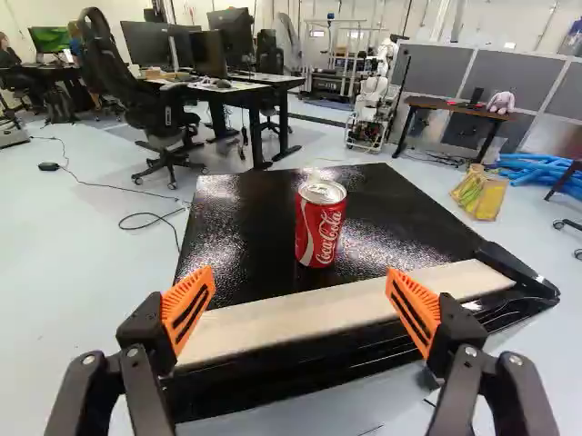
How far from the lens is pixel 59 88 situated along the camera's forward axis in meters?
3.425

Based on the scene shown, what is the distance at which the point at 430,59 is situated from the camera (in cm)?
258.6

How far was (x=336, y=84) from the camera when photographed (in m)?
5.128

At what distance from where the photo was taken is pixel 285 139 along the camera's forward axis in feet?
8.268

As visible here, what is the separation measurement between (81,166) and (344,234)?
3.079m

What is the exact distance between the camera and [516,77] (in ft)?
7.641

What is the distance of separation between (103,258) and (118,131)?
2.844m

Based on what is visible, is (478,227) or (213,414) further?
(478,227)

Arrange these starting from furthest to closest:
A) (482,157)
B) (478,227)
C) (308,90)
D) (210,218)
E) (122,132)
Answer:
(308,90), (122,132), (482,157), (478,227), (210,218)

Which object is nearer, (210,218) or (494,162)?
(210,218)

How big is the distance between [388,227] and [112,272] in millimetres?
1489

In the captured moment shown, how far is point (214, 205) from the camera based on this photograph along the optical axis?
390 millimetres

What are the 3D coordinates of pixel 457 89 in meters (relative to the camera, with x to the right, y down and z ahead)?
(1.953, -1.695, 2.638)

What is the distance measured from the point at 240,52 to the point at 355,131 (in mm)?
1592

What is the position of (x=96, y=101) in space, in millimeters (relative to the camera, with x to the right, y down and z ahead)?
(-3618, -2238, 3772)

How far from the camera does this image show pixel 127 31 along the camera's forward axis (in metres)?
1.896

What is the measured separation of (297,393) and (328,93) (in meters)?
6.167

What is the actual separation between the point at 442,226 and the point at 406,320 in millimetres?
289

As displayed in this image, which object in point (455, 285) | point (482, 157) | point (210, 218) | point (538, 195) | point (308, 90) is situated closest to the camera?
point (455, 285)

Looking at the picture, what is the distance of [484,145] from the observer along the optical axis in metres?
2.475

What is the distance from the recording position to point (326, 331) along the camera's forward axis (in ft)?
0.730

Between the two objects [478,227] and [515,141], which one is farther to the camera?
[515,141]

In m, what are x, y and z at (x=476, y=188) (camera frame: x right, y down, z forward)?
(1.490, -0.320, 1.808)
